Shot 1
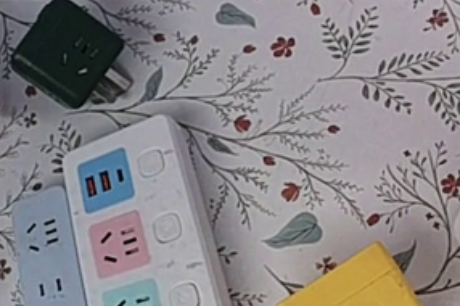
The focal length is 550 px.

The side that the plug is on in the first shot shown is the left.
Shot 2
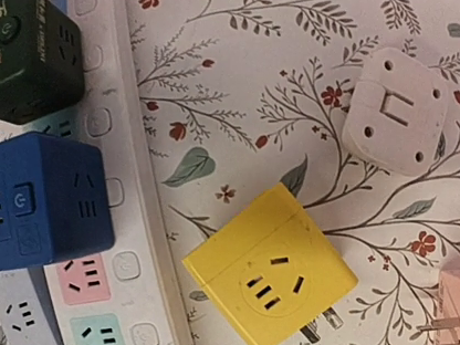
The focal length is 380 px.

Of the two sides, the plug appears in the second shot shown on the right.
